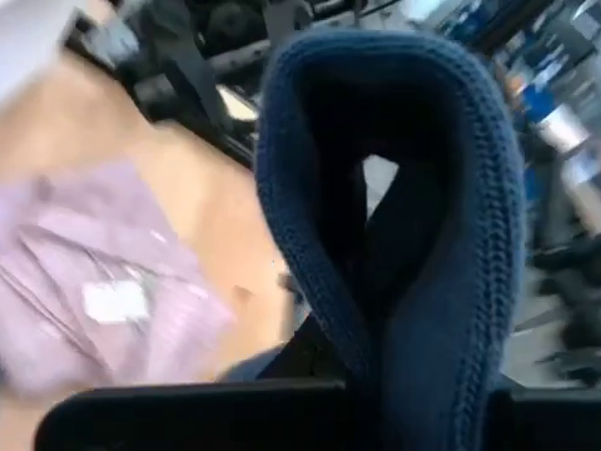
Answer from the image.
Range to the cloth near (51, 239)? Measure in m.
The depth is 0.390 meters.
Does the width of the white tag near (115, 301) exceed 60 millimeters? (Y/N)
N
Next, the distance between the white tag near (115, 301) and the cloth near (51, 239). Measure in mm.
Somewhere around 84 millimeters.
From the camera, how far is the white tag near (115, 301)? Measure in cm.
About 41.0 centimeters from the camera.
